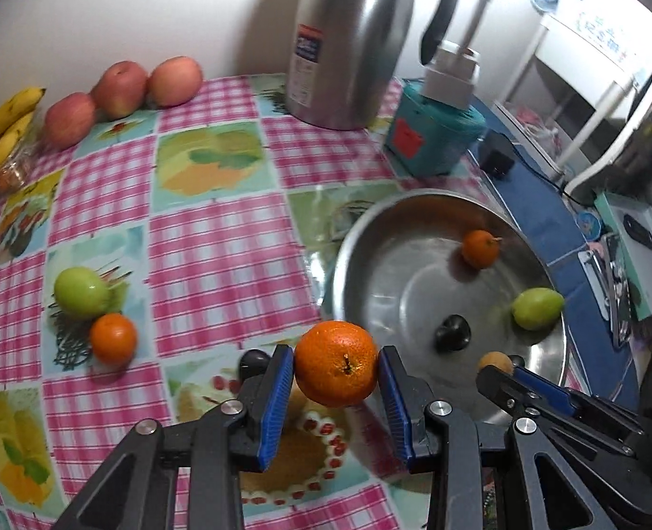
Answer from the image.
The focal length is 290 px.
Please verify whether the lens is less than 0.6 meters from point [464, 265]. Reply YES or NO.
YES

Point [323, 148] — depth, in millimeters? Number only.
295

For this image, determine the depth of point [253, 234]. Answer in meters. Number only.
0.232

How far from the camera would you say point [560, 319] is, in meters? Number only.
0.213

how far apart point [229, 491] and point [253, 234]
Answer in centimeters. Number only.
20.4

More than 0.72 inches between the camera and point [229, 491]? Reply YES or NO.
YES

